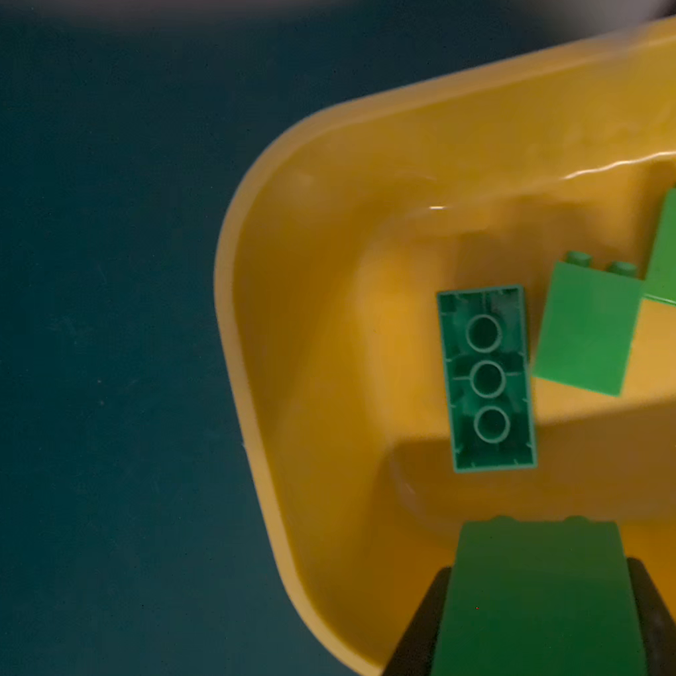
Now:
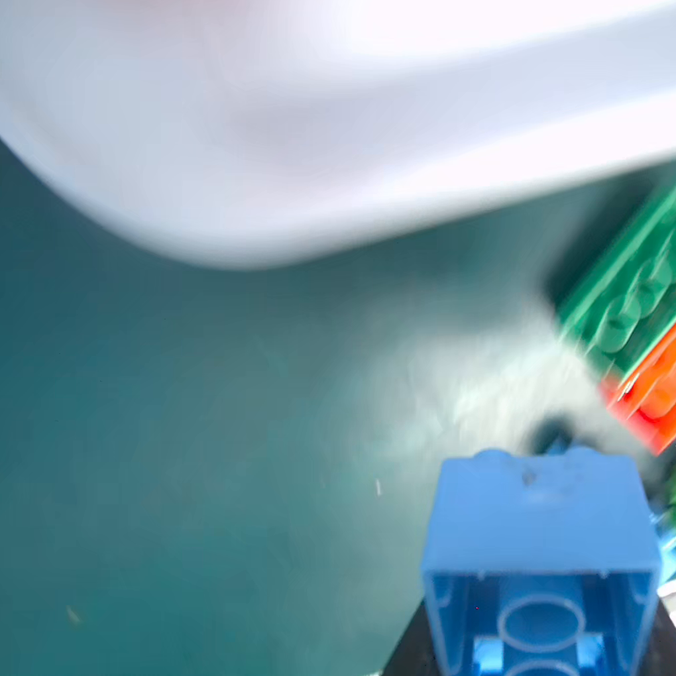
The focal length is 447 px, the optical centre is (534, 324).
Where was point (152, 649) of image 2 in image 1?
out of view
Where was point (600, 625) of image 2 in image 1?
moved
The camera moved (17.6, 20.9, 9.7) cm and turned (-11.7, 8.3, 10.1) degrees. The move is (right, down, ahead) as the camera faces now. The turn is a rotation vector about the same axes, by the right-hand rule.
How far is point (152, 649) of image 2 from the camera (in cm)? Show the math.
In image 1: out of view, so can't triangulate
Depth by eye ≈ 20.5 cm
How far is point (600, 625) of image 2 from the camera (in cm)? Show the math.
In image 1: it moved, so can't triangulate
Depth by eye ≈ 7.5 cm
